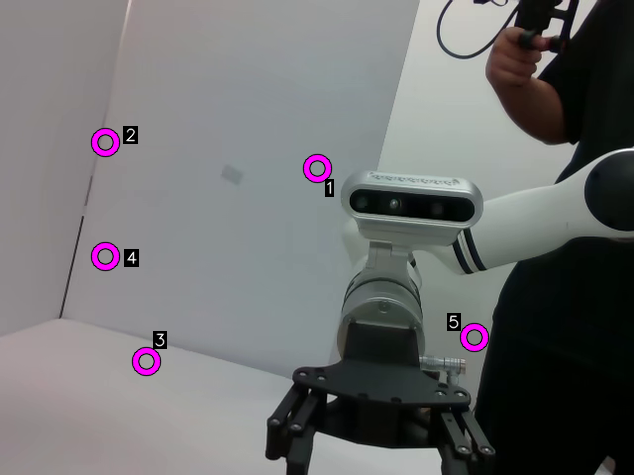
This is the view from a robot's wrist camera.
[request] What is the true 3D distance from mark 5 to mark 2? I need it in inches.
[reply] Just about 62.8 inches.
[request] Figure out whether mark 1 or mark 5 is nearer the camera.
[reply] Mark 1 is closer.
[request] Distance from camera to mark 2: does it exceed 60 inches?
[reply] No
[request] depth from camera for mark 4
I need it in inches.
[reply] Roughly 35.4 inches from the viewpoint.
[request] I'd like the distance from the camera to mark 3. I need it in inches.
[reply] Close to 31.3 inches.
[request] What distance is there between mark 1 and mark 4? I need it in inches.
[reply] Around 13.4 inches.
